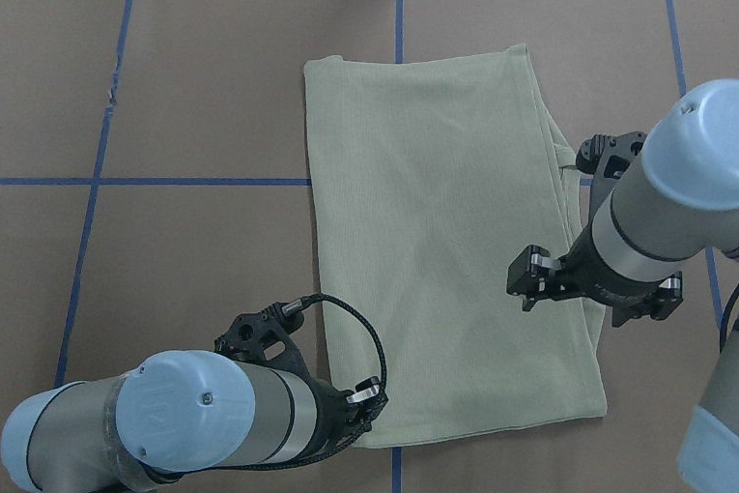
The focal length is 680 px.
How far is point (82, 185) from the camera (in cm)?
89.3
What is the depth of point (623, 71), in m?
0.971
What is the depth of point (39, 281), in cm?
84.7
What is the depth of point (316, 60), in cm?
94.6
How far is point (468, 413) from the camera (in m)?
0.782
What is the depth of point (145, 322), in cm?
82.6
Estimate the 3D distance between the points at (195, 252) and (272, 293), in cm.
11.5
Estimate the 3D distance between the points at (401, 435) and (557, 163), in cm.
41.3
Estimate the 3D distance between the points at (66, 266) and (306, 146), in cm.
34.0
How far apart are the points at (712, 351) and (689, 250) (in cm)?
41.4
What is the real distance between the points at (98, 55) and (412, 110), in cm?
46.3
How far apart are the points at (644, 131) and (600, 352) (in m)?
0.324
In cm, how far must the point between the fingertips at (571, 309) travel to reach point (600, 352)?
16.4
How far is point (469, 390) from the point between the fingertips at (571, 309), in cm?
17.1
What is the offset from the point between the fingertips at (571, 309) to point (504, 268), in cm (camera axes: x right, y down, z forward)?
-4.5, -4.1, 17.1
